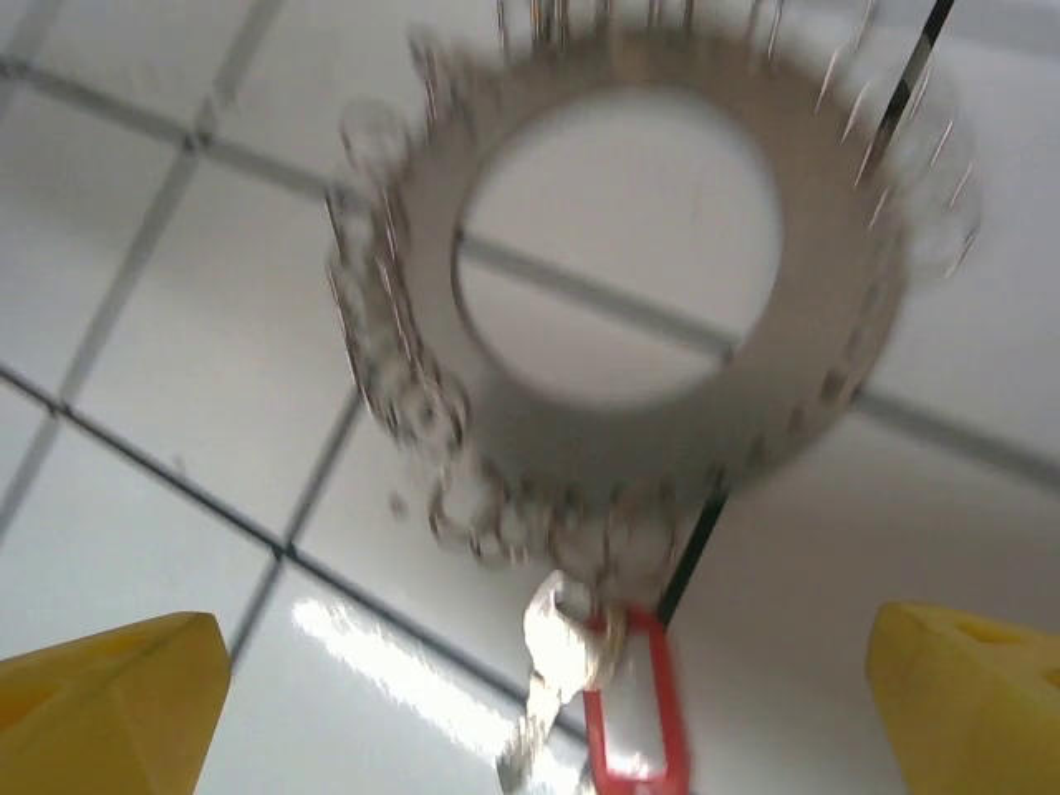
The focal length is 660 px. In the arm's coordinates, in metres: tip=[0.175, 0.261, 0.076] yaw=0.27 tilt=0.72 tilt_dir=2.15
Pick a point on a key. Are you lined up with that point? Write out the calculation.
Key: pixel (567, 650)
Where the gripper would land if it went straight down: (616, 605)
Gap right in the image: about -0.013 m
Gap up in the image: about -0.011 m
Image right, in the arm's axes = (cos(yaw), sin(yaw)) = (cos(0.27), sin(0.27)) = (0.964, 0.267)
Image up, in the arm's axes = (-sin(yaw), cos(yaw)) = (-0.267, 0.964)
Move = gap right * image right + gap up * image up = -0.013 * (0.964, 0.267) + (-0.011) * (-0.267, 0.964) = (-0.010, -0.014) m
Target = tip + move = (0.175, 0.261) + (-0.010, -0.014) = (0.165, 0.247) m
Length of the move = sqrt((-0.010)^2 + (-0.014)^2) = 0.017 m
Lined up (within 0.02 m)? 0.017 < 0.02, so yes
